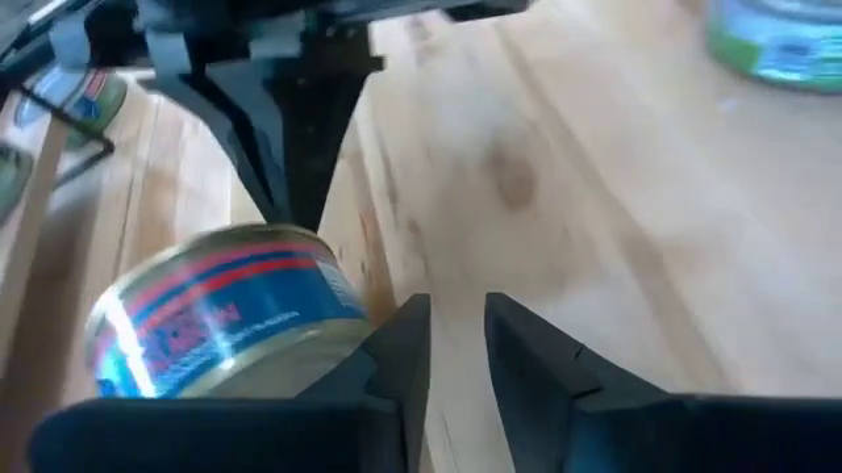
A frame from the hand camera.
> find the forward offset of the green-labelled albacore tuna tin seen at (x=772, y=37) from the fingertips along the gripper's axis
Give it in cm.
About 6.1 cm
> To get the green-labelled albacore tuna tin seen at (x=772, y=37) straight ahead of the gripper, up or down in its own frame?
Up
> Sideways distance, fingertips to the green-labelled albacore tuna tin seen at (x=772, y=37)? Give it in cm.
10.7 cm to the right
